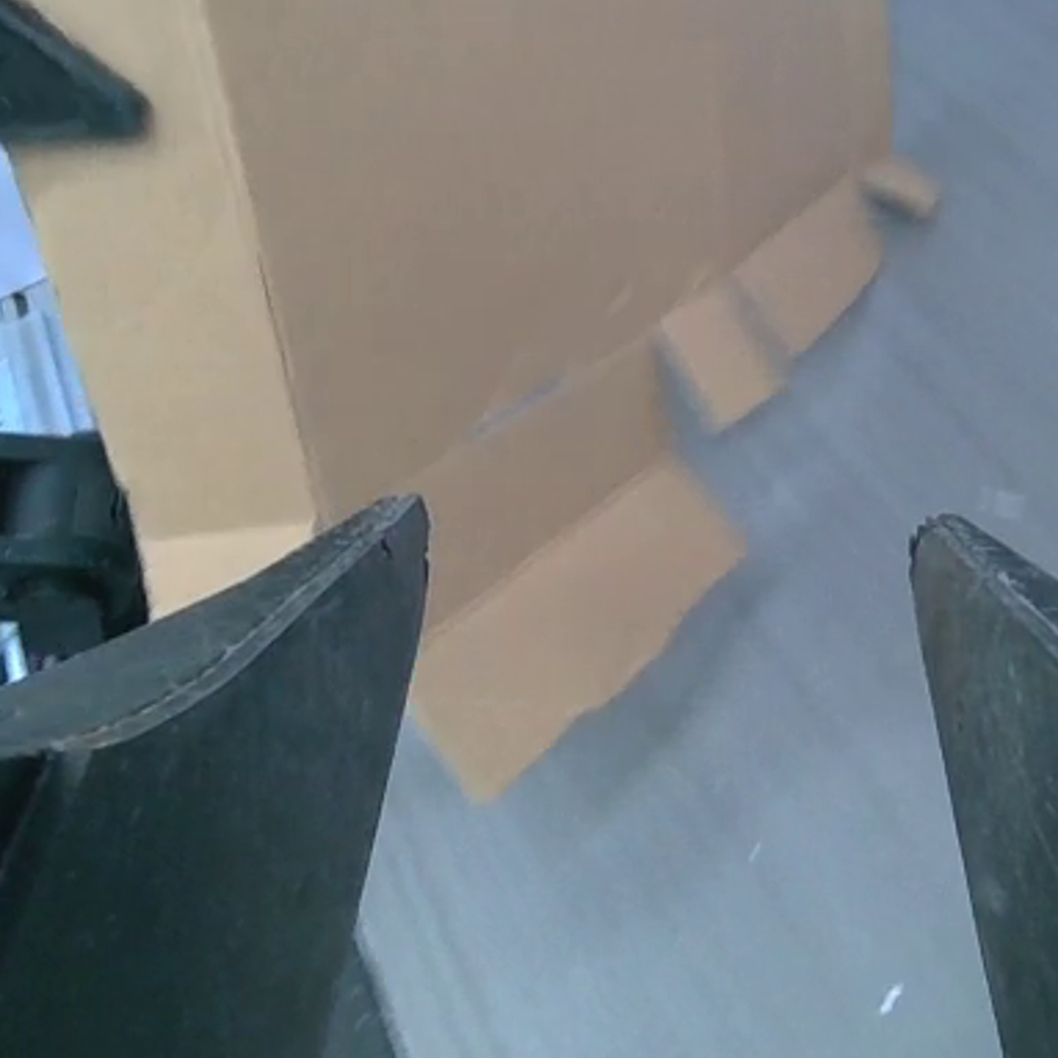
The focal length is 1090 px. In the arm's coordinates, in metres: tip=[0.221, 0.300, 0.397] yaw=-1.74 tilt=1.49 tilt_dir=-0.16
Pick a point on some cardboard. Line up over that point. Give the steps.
Cardboard: pixel (495, 23)
Where the gripper would land: (800, 950)
Error right in the picture ≈ -0.075 m
Error up in the picture ≈ 0.236 m
Picture right, in the arm's axes = (cos(yaw), sin(yaw)) = (cos(-1.74), sin(-1.74)) = (-0.168, -0.986)
Picture up, in the arm's axes = (-sin(yaw), cos(yaw)) = (0.986, -0.168)
Move = error right * picture right + error up * picture up = -0.075 * (-0.168, -0.986) + 0.236 * (0.986, -0.168) = (0.245, 0.034) m
Goal = tip + move = (0.221, 0.300) + (0.245, 0.034) = (0.466, 0.334) m
Length of the move = sqrt(0.245^2 + 0.034^2) = 0.247 m
Lined up already (within 0.02 m)? 0.247 >= 0.02, so no
